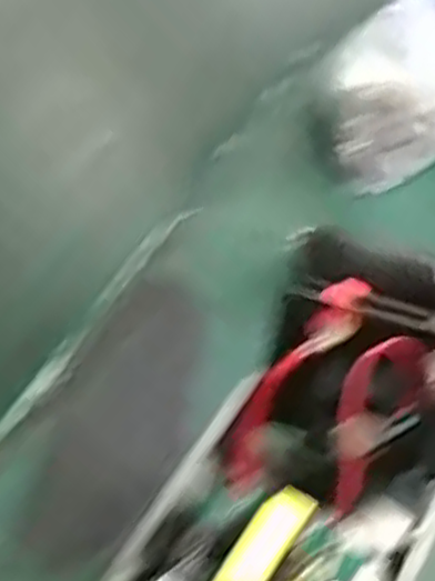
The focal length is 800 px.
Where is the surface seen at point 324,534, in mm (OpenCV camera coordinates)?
(50, 114, 367)

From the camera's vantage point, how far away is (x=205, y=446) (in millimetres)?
346

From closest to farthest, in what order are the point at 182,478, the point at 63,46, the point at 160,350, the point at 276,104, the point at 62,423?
the point at 182,478 < the point at 62,423 < the point at 160,350 < the point at 276,104 < the point at 63,46

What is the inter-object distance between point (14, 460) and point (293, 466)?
0.434ft

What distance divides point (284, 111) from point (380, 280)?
18.4 centimetres

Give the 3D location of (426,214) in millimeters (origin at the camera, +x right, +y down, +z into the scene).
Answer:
(132, -47, 502)

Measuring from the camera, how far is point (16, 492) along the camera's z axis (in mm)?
375

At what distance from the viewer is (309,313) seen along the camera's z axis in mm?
340

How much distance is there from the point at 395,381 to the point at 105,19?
1026 millimetres

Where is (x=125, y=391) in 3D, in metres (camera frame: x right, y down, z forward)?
(-0.047, 0.052, 0.412)

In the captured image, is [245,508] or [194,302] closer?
[245,508]

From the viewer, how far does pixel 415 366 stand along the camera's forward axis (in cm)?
32.7

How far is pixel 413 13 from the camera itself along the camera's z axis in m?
0.511

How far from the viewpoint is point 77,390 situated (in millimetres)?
414

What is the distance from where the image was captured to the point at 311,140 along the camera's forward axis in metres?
0.558

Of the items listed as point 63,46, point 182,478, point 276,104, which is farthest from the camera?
point 63,46

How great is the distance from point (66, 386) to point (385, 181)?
0.776ft

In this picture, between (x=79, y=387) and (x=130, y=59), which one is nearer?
(x=79, y=387)

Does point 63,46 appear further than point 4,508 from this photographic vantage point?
Yes

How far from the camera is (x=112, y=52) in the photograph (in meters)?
1.243

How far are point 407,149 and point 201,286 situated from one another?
166mm

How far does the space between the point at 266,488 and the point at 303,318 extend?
0.078 m

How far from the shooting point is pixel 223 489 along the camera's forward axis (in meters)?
0.347
